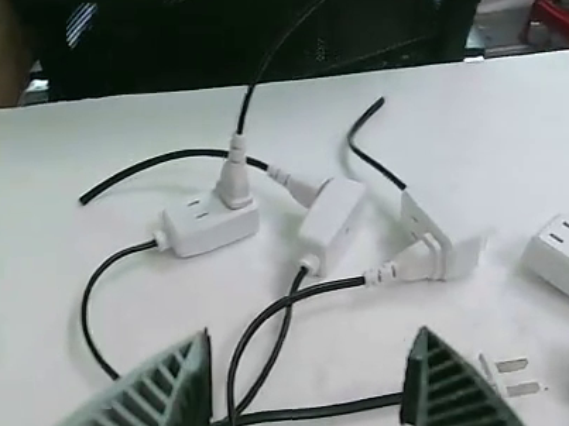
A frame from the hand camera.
Give me the range from the camera to point (4, 373).

Looks like 11.5 in.

Please tell me whether point (206, 72) or the white socket at pixel (204, 224) is farther from the camera.

That's point (206, 72).

If I'm looking through this camera, how far away is point (281, 394)?

Somewhere near 11.0 in.

Point (566, 233) vs point (427, 416): is the first one nearer the camera? (Y/N)

N

What distance separates point (544, 378) from the camera?

11.2 in or so.

Guess how far point (144, 315) is from the lens.

Around 12.4 in.

how far between the white socket at pixel (204, 224) and point (4, 373)

Straight line: 4.7 in.

How far from point (206, 72) is point (281, 394)?

Straight line: 17.4 in.

